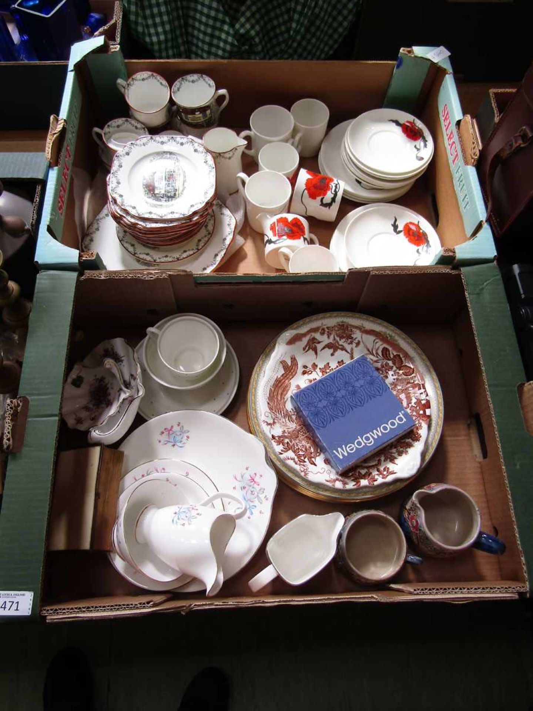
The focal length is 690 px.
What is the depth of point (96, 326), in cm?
99.4
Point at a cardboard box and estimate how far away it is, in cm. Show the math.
Pixel: (249, 93)
Edges: (54, 139), (459, 146)
Apparent size = sqrt((459 - 54)^2 + (146 - 139)^2) = 405 px
Physical size ≈ 60.4 cm
Depth = focal length * physical size / apparent size = 690 * 60.4 / 405 = 102.9 cm
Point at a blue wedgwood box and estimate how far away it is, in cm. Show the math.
Pixel: (351, 412)
Edges: (291, 397), (412, 428)
Apparent size = sqrt((412 - 291)^2 + (428 - 397)^2) = 125 px
Physical size ≈ 16.0 cm
Depth = focal length * physical size / apparent size = 690 * 16.0 / 125 = 88.3 cm
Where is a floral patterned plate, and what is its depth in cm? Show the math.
Pixel: (320, 359)
Edges: (262, 355), (430, 456)
Apparent size = sqrt((430 - 262)^2 + (456 - 355)^2) = 196 px
Physical size ≈ 26.0 cm
Depth = focal length * physical size / apparent size = 690 * 26.0 / 196 = 91.5 cm
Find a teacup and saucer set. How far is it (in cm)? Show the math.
Pixel: (186, 366)
Edges: (150, 419), (211, 320)
Apparent size = sqrt((211 - 150)^2 + (419 - 320)^2) = 116 px
Physical size ≈ 15.7 cm
Depth = focal length * physical size / apparent size = 690 * 15.7 / 116 = 93.4 cm
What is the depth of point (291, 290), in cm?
92.8
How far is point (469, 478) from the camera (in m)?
0.932
